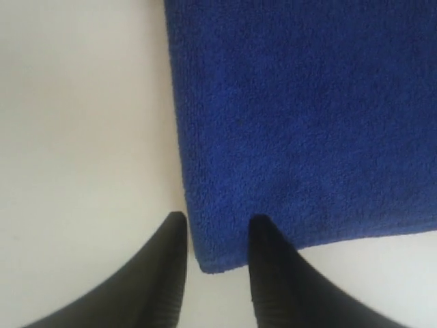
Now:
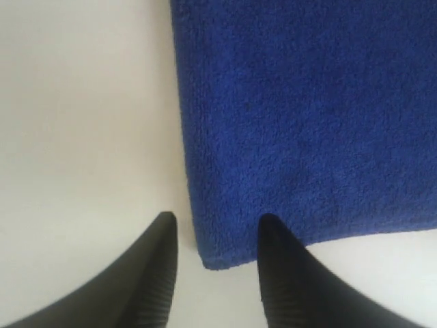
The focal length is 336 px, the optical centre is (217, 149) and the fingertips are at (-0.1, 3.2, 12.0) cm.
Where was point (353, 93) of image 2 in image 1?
[338, 106]
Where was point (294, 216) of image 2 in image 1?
[285, 222]
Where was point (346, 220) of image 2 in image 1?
[334, 225]
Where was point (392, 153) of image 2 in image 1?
[378, 161]
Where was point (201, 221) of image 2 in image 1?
[196, 229]
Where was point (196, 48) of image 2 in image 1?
[190, 72]
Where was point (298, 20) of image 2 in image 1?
[285, 42]
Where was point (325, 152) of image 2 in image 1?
[313, 162]
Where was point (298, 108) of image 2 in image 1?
[286, 122]
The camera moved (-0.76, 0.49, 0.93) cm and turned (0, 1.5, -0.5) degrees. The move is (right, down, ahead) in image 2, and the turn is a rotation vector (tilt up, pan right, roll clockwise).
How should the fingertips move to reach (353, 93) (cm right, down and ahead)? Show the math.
Match in image 1: (338, 106)
Lens distortion: small
With the camera's turn undone = (338, 106) rotated by (0, -1.5, 0.5) degrees = (329, 107)
Shift in x = 329 - 353 = -24 px
Pixels from centre = 329 - 217 = 112 px
Depth = (focal length × move right - pixels from centre × move ahead) / shift = (336 × (-0.76) - 112 × 0.93) / (-24) = (-255.36 - 104.16) / (-24) = -359.52 / (-24) = 15.0 cm
Right of the camera = (x - centre x) × depth / focal length = (353 - 217) × 15.0 / 336 = 6.1 cm
Down from the camera = (y - centre y) × depth / focal length = (93 - 149) × 15.0 / 336 = -2.5 cm
Offset = (right, down, depth) - fingertips = (6.1, -2.5, 15.0) - (-0.1, 3.2, 12.0) = (6.2, -5.7, 3.0) cm
Between the fingers? no
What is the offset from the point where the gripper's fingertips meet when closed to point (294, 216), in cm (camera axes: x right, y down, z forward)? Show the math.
Match in image 1: (285, 222)
Lens distortion: small
With the camera's turn undone = (285, 222) rotated by (0, -1.5, 0.5) degrees = (275, 222)
Shift in x = 275 - 294 = -19 px
Pixels from centre = 275 - 217 = 58 px
Depth = (focal length × move right - pixels from centre × move ahead) / shift = (336 × (-0.76) - 58 × 0.93) / (-19) = (-255.36 - 53.94) / (-19) = -309.3 / (-19) = 16.3 cm
Right of the camera = (x - centre x) × depth / focal length = (294 - 217) × 16.3 / 336 = 3.7 cm
Down from the camera = (y - centre y) × depth / focal length = (216 - 149) × 16.3 / 336 = 3.3 cm
Offset = (right, down, depth) - fingertips = (3.7, 3.3, 16.3) - (-0.1, 3.2, 12.0) = (3.8, 0.1, 4.3) cm
Between the fingers? no
